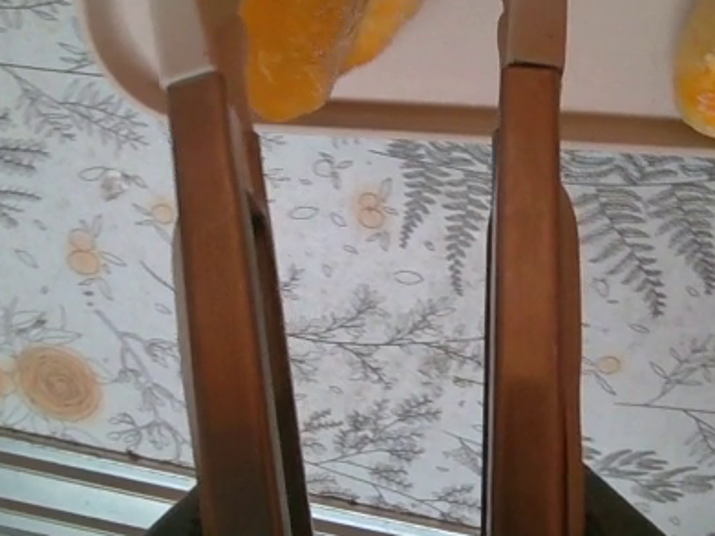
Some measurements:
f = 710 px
Identify the one closer to the camera: the spot at (x=602, y=361) or the spot at (x=512, y=456).
A) the spot at (x=512, y=456)
B) the spot at (x=602, y=361)
A
Based on this photo, what's the distance between the spot at (x=512, y=456) and the spot at (x=178, y=381)?
A) 430 mm
B) 1310 mm
C) 246 mm
D) 750 mm
C
Camera-to-spot at (x=202, y=247) range?
A) 81 mm
B) 42 mm
C) 155 mm
A
In terms of distance from the camera, by what margin does the spot at (x=94, y=527) exceed the spot at (x=178, y=381)?
A) 47 mm
B) 27 mm
C) 150 mm
D) 84 mm
A
The spot at (x=202, y=172) and the spot at (x=394, y=86): which is further from the camera?
A) the spot at (x=202, y=172)
B) the spot at (x=394, y=86)
B
How far is the spot at (x=602, y=361) located from the spot at (x=94, y=527)?
A) 252 mm
B) 554 mm
A
